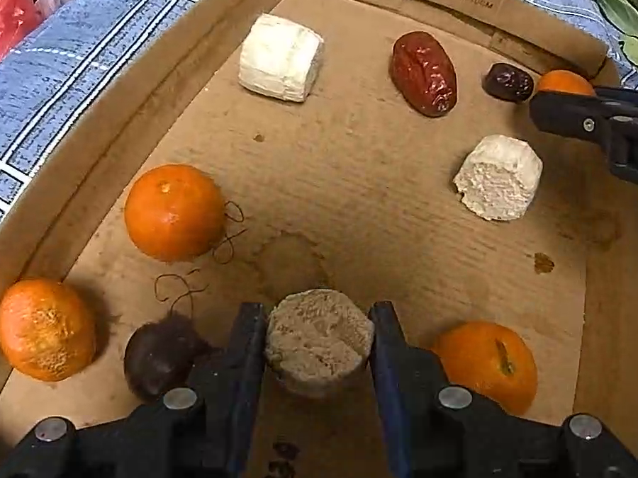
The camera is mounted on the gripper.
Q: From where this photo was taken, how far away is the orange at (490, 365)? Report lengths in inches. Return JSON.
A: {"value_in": 4.2}
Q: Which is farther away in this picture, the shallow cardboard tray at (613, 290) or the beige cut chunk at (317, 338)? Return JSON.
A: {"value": "shallow cardboard tray"}
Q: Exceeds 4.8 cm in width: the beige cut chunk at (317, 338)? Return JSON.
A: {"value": false}
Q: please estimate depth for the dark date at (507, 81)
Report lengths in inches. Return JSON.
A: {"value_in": 8.0}
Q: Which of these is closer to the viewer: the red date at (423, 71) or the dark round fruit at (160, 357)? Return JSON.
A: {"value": "dark round fruit"}
